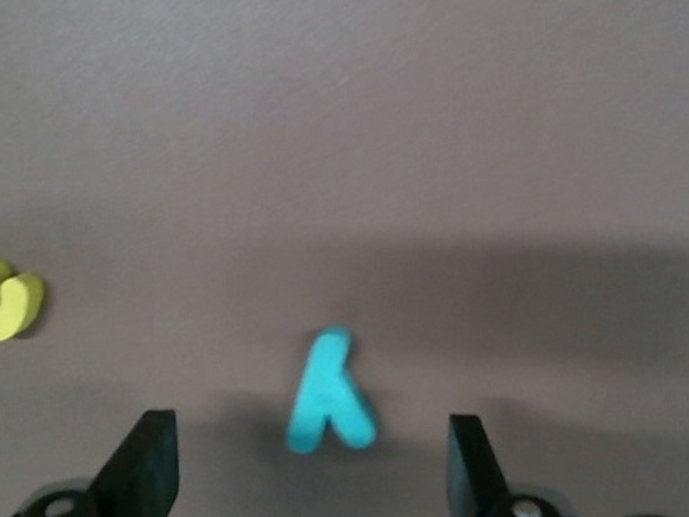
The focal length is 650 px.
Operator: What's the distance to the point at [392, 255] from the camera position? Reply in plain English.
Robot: The distance from the camera to the point at [392, 255] is 176 mm.
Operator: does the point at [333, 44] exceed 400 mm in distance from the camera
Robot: No
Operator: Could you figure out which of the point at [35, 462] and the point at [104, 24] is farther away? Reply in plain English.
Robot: Between the point at [35, 462] and the point at [104, 24], the greater distance from the camera belongs to the point at [35, 462].
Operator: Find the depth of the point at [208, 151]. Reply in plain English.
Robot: In this image, the depth of the point at [208, 151] is roughly 175 mm.
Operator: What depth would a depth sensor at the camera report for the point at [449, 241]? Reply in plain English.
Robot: In camera coordinates, the point at [449, 241] has a depth of 173 mm.
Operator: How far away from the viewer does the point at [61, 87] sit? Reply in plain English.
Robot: The point at [61, 87] lies at roughly 176 mm from the camera.
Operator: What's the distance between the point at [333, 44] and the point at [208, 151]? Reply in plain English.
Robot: Measured in 3D, the distance from the point at [333, 44] to the point at [208, 151] is 45 mm.
